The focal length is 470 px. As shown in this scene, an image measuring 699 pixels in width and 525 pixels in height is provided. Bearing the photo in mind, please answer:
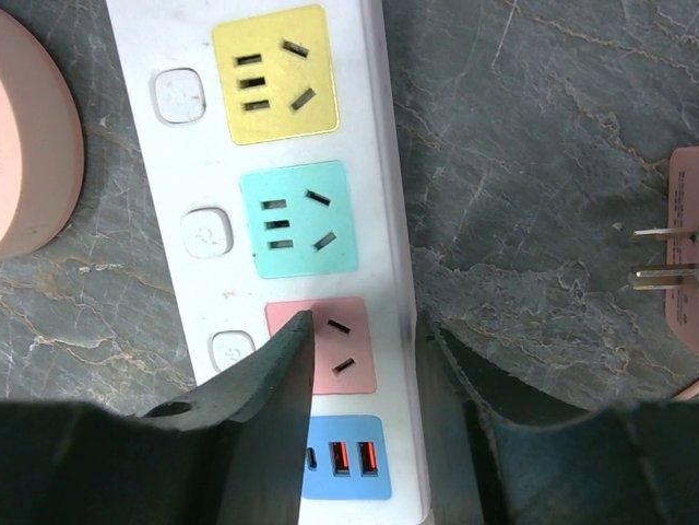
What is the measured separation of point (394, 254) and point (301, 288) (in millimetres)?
31

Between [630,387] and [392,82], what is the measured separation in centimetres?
13.8

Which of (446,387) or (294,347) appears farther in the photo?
(294,347)

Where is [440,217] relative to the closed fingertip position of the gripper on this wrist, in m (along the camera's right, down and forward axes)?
(0.027, -0.033, 0.016)

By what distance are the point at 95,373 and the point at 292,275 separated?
0.124 m

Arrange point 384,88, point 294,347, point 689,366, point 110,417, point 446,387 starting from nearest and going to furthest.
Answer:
point 110,417
point 446,387
point 294,347
point 384,88
point 689,366

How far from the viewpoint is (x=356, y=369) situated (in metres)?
0.153

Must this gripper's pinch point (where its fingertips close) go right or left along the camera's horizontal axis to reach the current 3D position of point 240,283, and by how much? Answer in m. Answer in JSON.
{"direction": "left", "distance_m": 0.040}

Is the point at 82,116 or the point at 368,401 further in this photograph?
the point at 82,116

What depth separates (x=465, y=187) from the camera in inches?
6.34

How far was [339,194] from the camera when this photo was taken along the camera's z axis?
0.140 metres

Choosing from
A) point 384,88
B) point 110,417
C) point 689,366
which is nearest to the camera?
point 110,417

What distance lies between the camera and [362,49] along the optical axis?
0.129 metres

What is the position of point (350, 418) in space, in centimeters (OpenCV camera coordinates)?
(0.0, 5.2, 15.8)

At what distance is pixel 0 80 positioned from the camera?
0.155m

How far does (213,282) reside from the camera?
0.156 meters

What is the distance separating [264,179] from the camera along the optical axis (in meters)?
0.143

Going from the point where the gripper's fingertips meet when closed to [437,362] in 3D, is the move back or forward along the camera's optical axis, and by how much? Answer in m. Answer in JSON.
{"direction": "back", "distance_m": 0.051}

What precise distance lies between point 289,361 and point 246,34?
0.302ft

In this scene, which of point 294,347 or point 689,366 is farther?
point 689,366

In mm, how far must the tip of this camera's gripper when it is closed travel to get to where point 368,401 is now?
29

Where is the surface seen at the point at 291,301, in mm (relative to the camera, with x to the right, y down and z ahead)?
(-19, 12, 152)

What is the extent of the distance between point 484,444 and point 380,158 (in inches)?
3.71

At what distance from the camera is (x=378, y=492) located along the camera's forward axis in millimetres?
164

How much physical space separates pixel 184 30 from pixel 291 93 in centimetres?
3.6

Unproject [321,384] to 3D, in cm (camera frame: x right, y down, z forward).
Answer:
(-0.9, 4.0, 15.7)

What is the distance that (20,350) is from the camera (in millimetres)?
221
